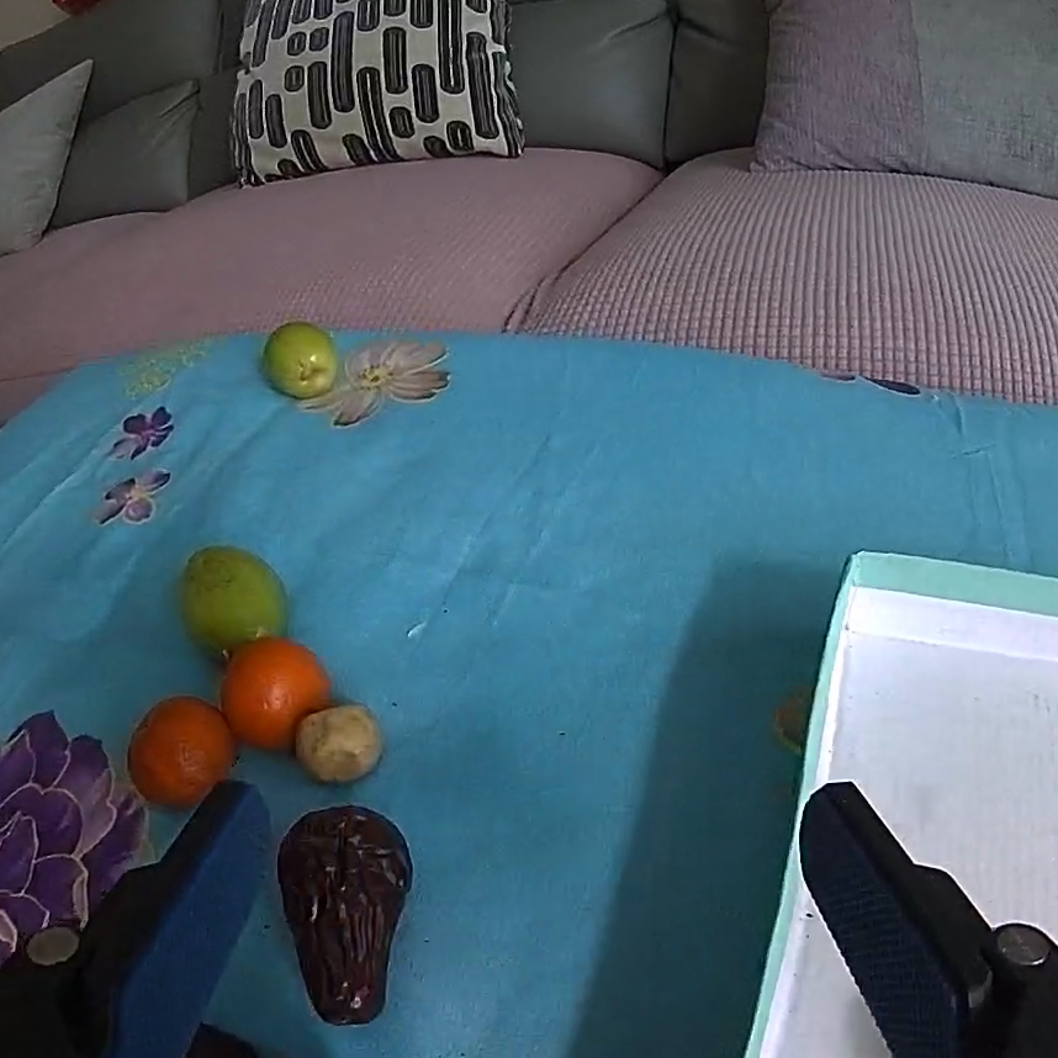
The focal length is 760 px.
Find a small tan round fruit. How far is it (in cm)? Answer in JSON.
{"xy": [337, 742], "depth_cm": 20.7}
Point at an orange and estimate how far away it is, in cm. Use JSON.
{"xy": [275, 682], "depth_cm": 21.6}
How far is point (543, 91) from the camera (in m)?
0.781
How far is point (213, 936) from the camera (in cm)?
8.6
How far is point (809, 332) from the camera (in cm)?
38.2
